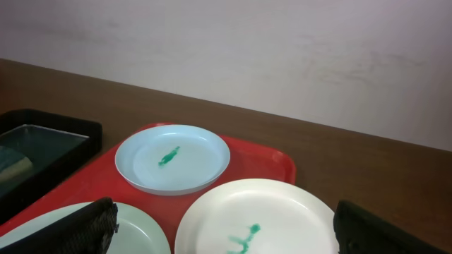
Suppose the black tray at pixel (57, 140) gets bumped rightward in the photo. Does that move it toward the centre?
yes
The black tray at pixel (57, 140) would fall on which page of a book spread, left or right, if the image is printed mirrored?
right
